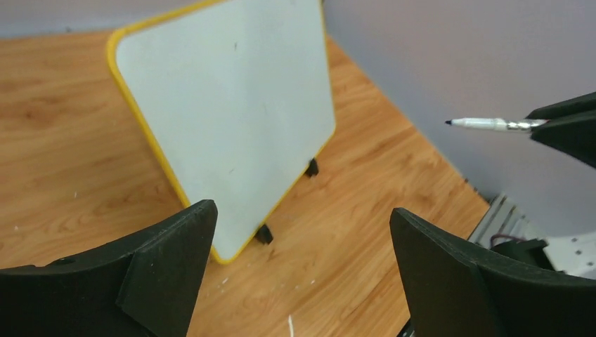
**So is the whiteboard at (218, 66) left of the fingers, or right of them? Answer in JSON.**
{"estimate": "left"}

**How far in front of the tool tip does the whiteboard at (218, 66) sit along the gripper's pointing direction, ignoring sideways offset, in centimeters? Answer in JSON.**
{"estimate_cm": 19.9}

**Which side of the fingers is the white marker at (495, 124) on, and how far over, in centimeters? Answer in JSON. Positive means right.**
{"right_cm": 13.5}

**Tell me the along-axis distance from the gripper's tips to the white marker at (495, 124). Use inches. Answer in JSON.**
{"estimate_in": 3.3}

